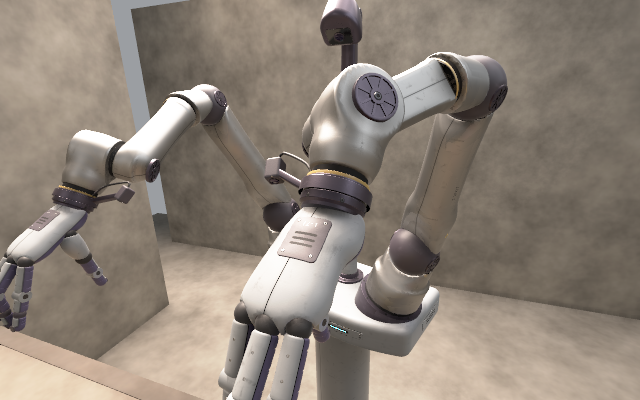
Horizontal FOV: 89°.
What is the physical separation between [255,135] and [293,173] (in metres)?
0.415

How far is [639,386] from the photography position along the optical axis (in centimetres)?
151.1

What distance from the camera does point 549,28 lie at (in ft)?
5.551

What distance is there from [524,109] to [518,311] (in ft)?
4.056

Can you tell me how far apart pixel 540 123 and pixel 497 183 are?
0.399 metres

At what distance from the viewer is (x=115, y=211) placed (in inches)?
69.51

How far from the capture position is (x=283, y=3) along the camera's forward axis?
2.125 m

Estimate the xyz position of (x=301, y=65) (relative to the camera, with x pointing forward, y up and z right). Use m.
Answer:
(2.204, 0.914, -0.126)

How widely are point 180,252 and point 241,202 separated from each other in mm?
781

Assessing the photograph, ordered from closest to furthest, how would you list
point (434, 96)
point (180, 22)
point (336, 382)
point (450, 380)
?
point (434, 96) → point (336, 382) → point (450, 380) → point (180, 22)

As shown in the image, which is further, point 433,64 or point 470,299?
point 470,299

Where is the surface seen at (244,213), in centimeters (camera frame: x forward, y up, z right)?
(274.7, -11.4, -64.0)

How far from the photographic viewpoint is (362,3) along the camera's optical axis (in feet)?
6.440

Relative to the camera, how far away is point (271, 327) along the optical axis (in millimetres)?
219

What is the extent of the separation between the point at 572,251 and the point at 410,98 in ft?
7.073

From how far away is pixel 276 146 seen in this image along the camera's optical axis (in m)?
2.453

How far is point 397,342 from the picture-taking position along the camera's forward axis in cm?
74.1

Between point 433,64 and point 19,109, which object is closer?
point 433,64

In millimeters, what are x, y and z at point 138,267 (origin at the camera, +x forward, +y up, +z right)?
(1936, -403, -1084)

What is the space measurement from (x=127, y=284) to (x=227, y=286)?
2.249ft

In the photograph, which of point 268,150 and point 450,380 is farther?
point 268,150

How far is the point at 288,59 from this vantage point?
2224 millimetres

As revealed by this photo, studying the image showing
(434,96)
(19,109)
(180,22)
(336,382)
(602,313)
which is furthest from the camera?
(180,22)
